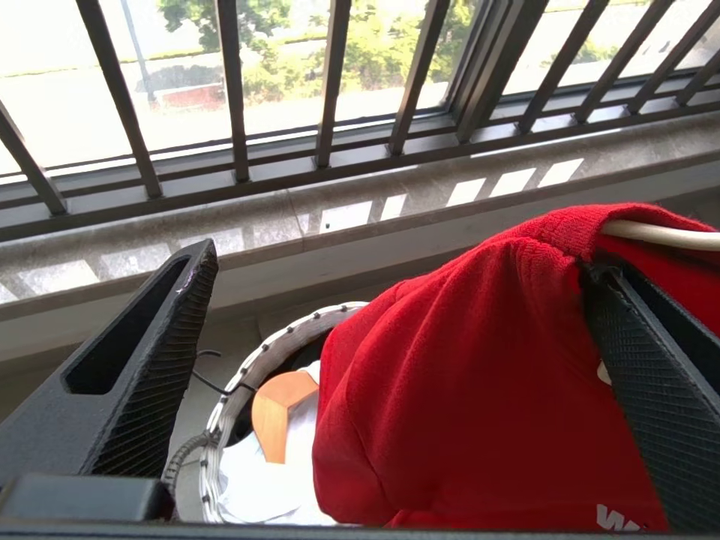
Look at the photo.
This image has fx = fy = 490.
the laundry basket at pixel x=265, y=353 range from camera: 24.7 in.
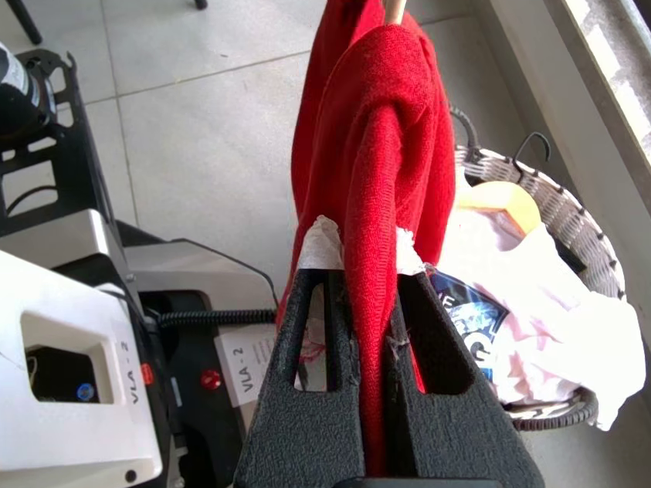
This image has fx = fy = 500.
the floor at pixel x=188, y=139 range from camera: 43.3 in.
